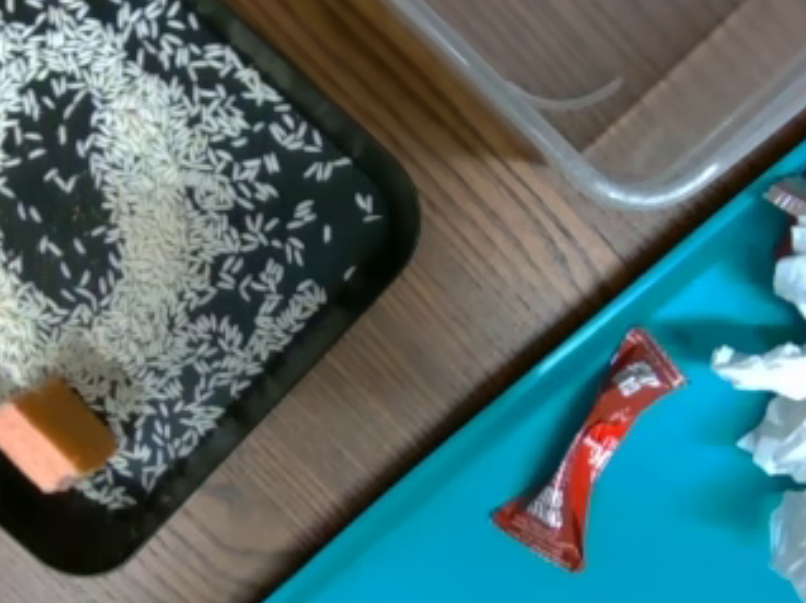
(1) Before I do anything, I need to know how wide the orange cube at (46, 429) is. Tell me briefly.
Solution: roughly 0.036 metres
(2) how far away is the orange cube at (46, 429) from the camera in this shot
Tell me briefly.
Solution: Looks like 0.289 metres.
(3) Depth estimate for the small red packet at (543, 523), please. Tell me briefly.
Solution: Somewhere near 0.291 metres.
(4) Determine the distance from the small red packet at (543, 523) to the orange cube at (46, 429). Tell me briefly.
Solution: Approximately 0.178 metres.
